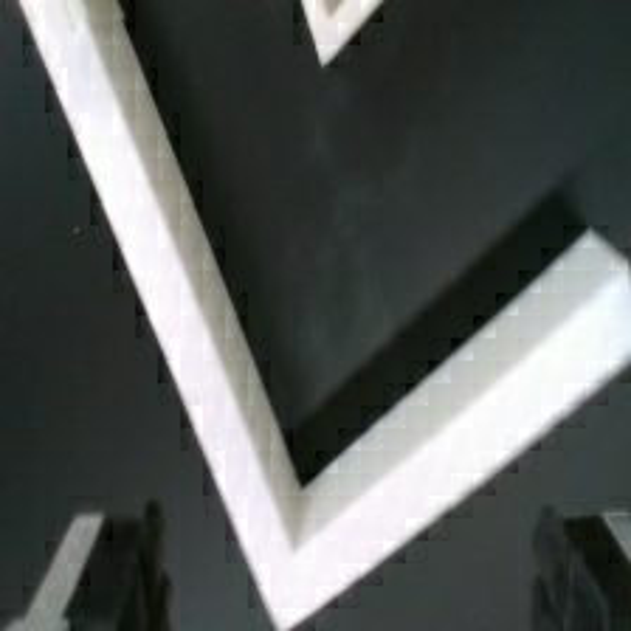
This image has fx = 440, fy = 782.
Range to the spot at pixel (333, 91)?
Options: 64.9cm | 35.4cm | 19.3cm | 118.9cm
19.3cm

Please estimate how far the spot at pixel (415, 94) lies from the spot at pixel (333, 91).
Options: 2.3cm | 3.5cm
3.5cm

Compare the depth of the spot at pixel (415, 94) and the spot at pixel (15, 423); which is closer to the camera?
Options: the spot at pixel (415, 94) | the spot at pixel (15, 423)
the spot at pixel (415, 94)

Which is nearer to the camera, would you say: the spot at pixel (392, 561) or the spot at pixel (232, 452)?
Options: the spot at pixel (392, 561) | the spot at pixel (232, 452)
the spot at pixel (232, 452)

